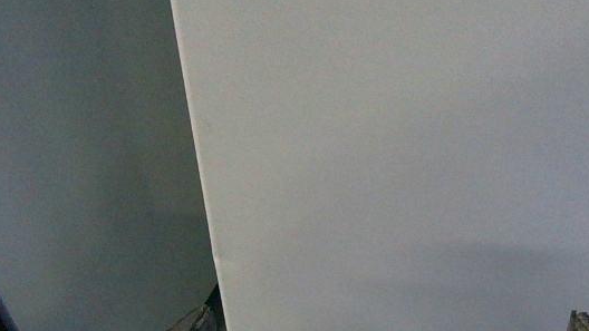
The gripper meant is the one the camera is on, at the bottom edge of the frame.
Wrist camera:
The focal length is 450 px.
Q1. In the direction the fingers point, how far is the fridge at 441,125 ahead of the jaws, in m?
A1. 0.068 metres.

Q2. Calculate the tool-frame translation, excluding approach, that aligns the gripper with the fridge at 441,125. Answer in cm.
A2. Right: 2.1 centimetres, up: 2.6 centimetres.

